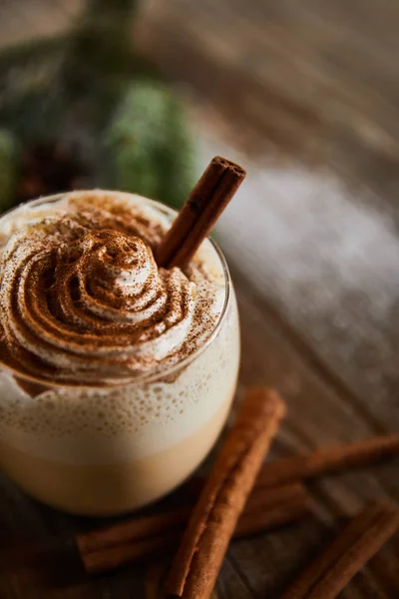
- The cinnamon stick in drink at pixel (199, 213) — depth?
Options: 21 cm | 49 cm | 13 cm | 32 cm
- 32 cm
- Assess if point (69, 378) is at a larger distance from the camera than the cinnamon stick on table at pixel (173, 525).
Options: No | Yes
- No
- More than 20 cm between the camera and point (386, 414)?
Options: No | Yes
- Yes
